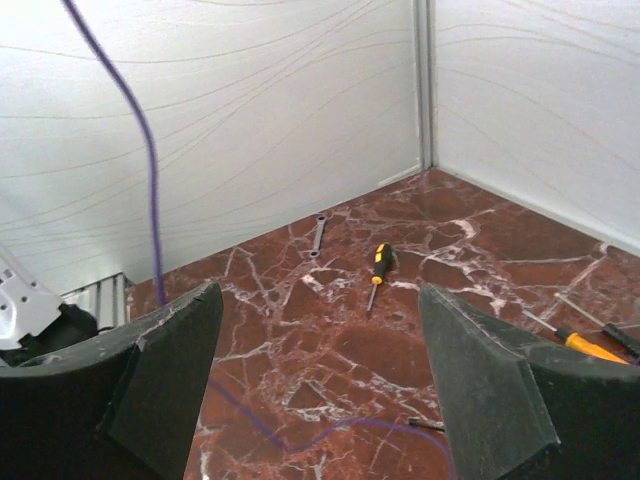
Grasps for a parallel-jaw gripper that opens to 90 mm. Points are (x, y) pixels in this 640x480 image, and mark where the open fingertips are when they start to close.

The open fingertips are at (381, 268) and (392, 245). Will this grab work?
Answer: No

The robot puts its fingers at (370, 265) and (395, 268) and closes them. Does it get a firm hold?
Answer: Yes

